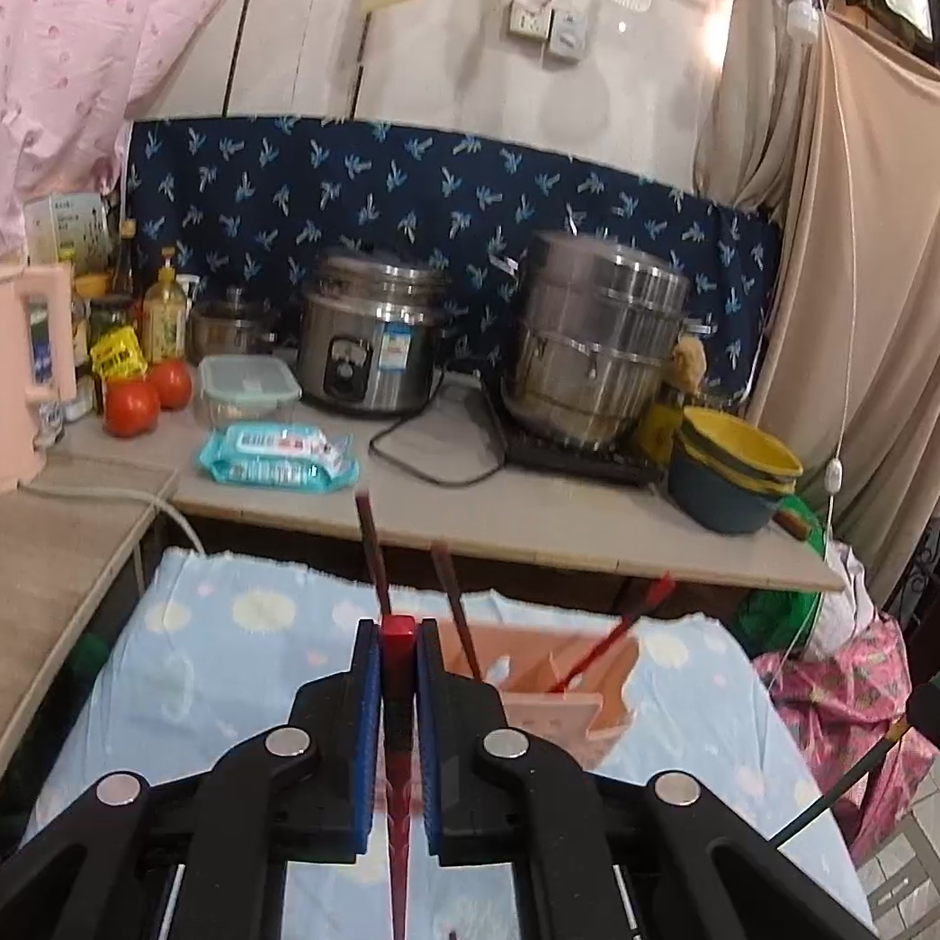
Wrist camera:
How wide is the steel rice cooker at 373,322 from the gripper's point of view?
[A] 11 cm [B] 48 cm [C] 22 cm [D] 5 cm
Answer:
C
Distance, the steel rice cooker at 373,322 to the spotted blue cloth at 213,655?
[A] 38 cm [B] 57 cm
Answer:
B
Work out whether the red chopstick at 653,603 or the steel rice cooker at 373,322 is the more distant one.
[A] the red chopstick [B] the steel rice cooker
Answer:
B
